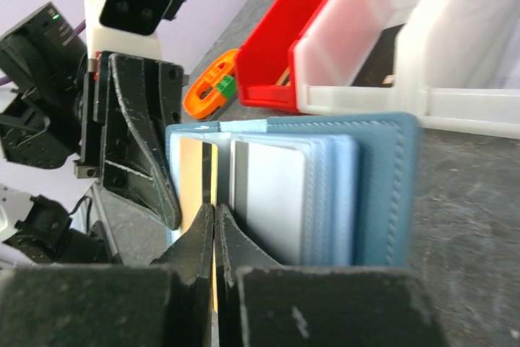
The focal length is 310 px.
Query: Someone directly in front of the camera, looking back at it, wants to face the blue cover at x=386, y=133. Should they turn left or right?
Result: left
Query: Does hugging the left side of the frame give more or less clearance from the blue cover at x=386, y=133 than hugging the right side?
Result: more
